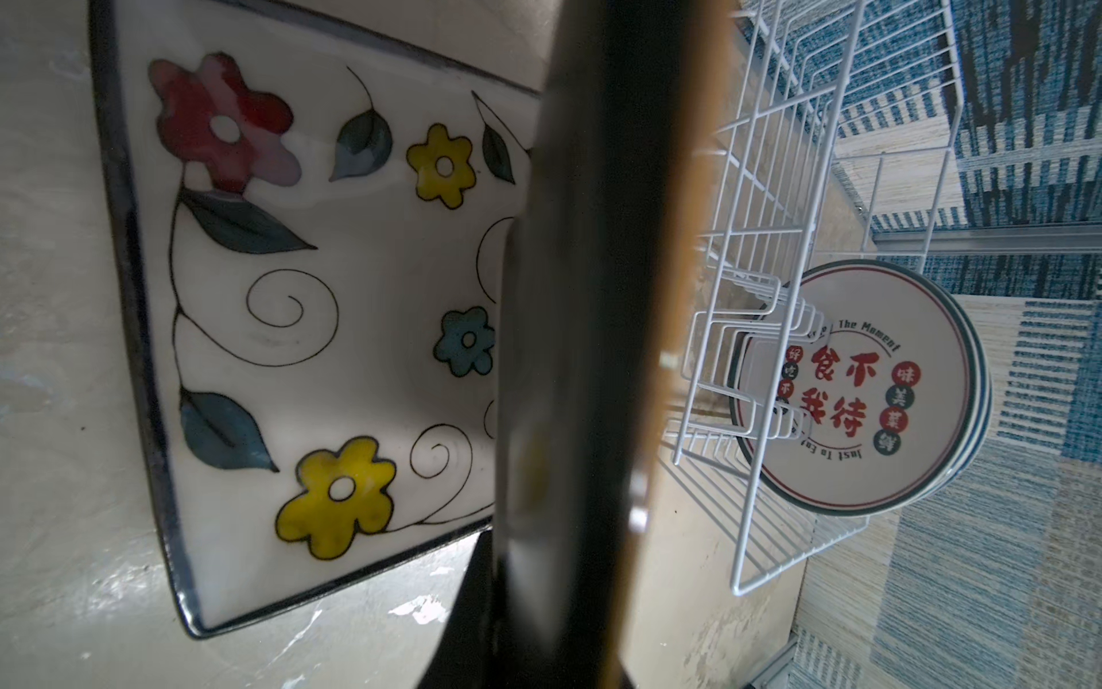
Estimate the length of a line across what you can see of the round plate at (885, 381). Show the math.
Real span ~ 17.7 cm
Edge pixels: (851, 515), (912, 273)
Span in the image = sqrt((912 - 851)**2 + (515 - 273)**2) = 250 px
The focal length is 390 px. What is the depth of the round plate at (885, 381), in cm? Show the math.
Distance = focal length * real span / span in the image = 390 * 17.7 / 250 = 27.6 cm
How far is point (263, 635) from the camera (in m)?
0.185
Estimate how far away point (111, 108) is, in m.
0.118
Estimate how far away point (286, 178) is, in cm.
14.7
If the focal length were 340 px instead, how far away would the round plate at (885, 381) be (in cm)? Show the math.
Distance = focal length * real span / span in the image = 340 * 17.7 / 250 = 24.1 cm
